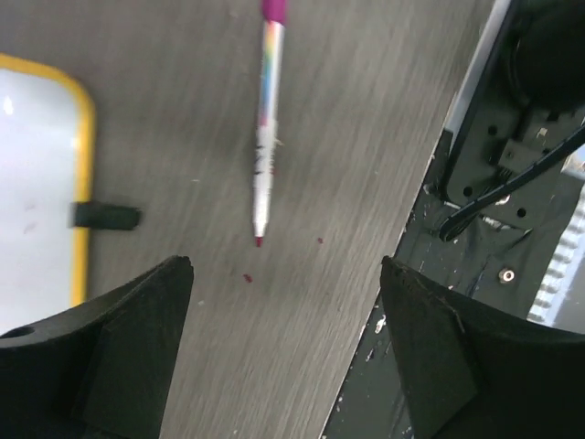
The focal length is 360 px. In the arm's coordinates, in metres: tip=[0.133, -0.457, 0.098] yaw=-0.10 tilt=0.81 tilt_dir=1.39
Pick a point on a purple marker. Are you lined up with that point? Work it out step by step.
Purple marker: at (269, 87)
Going straight down, the gripper lands at: (276, 241)
Error right in the picture: about -0.005 m
Error up in the picture: about 0.092 m
Picture right, in the arm's axes = (cos(yaw), sin(yaw)) = (cos(-0.10), sin(-0.10)) = (0.995, -0.100)
Picture up, in the arm's axes = (-sin(yaw), cos(yaw)) = (0.100, 0.995)
Move = error right * picture right + error up * picture up = -0.005 * (0.995, -0.100) + 0.092 * (0.100, 0.995) = (0.004, 0.092) m
New position = tip + move = (0.133, -0.457) + (0.004, 0.092) = (0.137, -0.365) m
Distance to move = sqrt(0.004^2 + 0.092^2) = 0.092 m
Lined up (within 0.02 m)? 0.092 >= 0.02, so no
